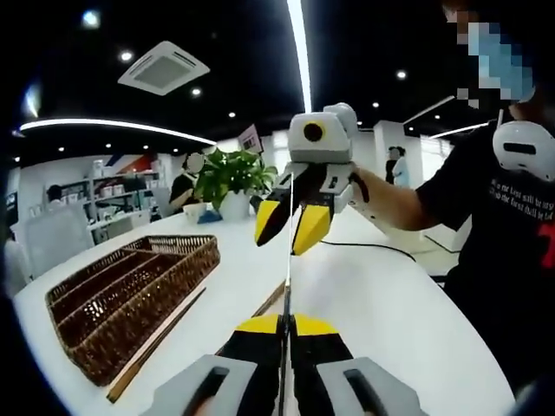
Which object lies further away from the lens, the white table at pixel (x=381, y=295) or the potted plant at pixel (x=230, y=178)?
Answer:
The potted plant.
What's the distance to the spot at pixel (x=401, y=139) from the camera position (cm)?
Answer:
Roughly 361.2 cm.
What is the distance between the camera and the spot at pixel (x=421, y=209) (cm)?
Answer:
Roughly 32.1 cm.
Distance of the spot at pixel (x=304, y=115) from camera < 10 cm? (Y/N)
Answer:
N.
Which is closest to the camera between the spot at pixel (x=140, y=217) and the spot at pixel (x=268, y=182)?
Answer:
The spot at pixel (x=268, y=182).
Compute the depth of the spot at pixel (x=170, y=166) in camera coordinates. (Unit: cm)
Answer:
Roughly 464.3 cm.
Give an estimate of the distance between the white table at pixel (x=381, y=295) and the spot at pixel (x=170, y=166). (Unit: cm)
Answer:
Roughly 612.4 cm.
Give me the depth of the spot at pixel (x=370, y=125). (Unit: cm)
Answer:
Roughly 410.4 cm.
